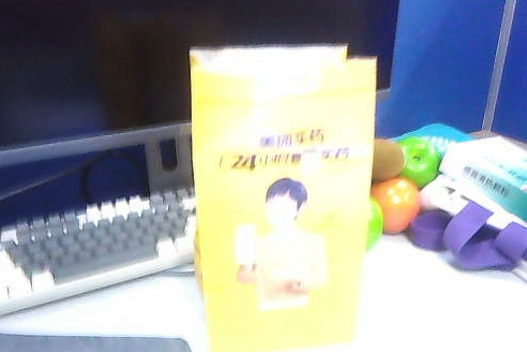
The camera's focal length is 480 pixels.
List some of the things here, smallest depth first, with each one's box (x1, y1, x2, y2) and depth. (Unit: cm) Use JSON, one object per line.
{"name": "green apple", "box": [366, 196, 383, 250], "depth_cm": 62.2}
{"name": "brown kiwi fruit", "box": [372, 138, 405, 182], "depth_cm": 65.8}
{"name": "green apple", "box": [397, 136, 440, 188], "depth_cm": 68.7}

